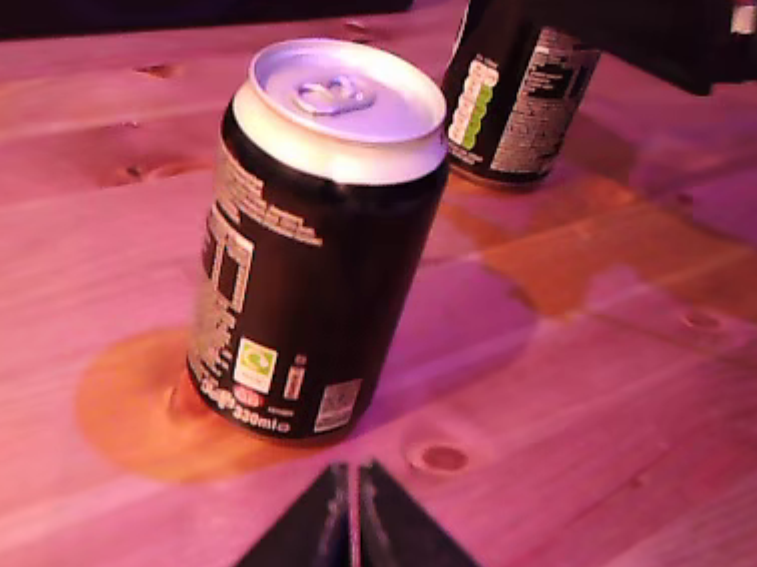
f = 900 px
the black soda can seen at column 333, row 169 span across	2.3 inches
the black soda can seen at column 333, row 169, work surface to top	4.5 inches
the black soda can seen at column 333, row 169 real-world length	4.6 inches
